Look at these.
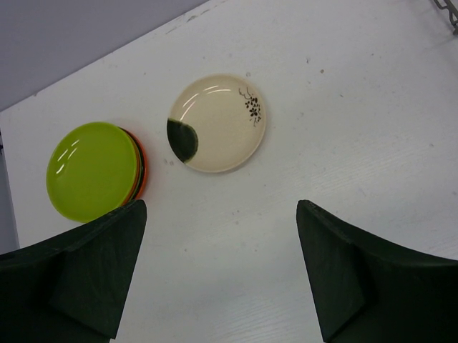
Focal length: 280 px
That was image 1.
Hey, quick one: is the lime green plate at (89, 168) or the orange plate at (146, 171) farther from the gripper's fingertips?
the lime green plate
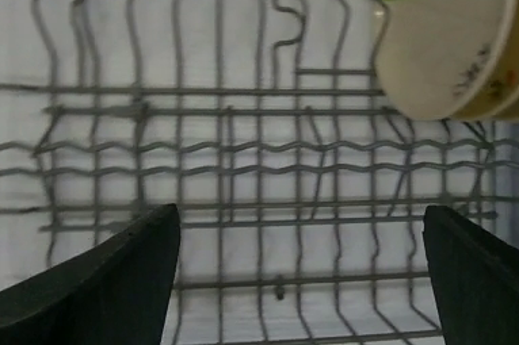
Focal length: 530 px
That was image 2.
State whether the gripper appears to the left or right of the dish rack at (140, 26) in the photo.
right
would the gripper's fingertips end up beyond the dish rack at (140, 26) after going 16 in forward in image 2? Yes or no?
yes
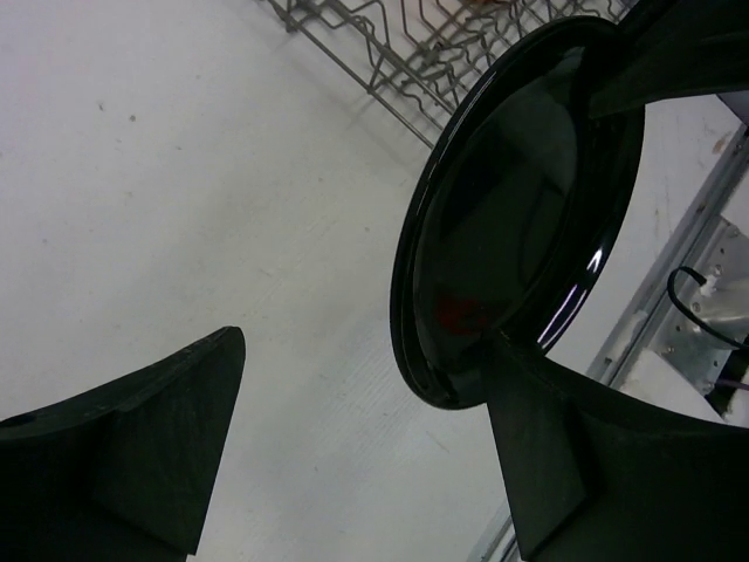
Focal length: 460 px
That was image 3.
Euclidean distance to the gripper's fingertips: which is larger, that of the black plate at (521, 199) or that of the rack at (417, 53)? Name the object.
the rack
